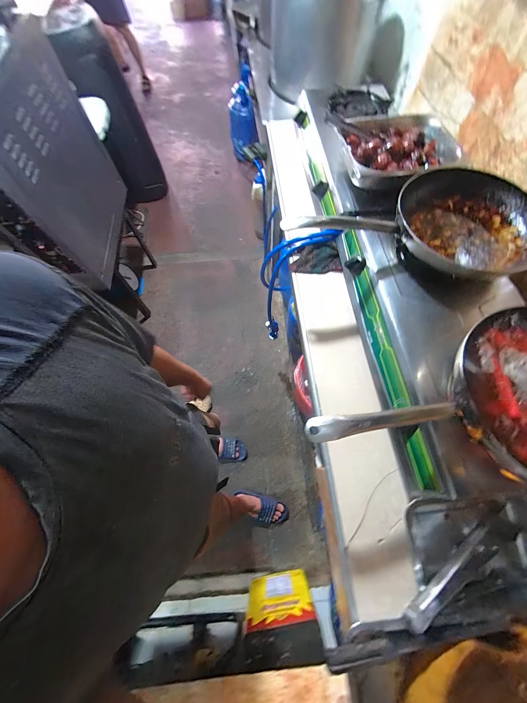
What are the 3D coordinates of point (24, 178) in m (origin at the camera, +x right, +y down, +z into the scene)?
(-0.792, -0.572, 0.829)

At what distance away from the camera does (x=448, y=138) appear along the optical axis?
2.372ft

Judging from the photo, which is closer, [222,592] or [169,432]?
[169,432]

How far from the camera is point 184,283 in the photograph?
6.108 ft

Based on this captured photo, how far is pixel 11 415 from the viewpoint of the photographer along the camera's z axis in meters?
0.148

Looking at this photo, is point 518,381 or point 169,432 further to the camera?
point 518,381

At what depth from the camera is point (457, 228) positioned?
0.629 m

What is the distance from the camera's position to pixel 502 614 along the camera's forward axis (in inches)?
15.61

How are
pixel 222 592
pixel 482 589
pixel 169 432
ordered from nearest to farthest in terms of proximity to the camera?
1. pixel 169 432
2. pixel 482 589
3. pixel 222 592

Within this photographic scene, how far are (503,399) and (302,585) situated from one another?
0.952 m

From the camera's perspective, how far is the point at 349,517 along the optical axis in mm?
515

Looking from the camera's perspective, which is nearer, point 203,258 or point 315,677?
point 315,677

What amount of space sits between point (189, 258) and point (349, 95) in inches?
52.77

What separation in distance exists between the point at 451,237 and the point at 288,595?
4.009 feet

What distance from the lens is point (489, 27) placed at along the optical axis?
71.8cm

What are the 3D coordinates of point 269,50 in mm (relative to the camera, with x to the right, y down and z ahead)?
(30, -1548, 1298)

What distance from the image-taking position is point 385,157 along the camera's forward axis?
25.23 inches

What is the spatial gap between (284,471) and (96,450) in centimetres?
125.0

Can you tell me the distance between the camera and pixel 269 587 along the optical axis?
88.5 cm

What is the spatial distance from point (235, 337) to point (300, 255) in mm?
968

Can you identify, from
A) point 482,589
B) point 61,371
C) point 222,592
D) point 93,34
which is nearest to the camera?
point 61,371

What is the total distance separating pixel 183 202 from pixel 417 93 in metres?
1.854

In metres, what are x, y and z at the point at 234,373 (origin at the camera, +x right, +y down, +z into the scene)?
(-0.181, 0.142, 1.527)
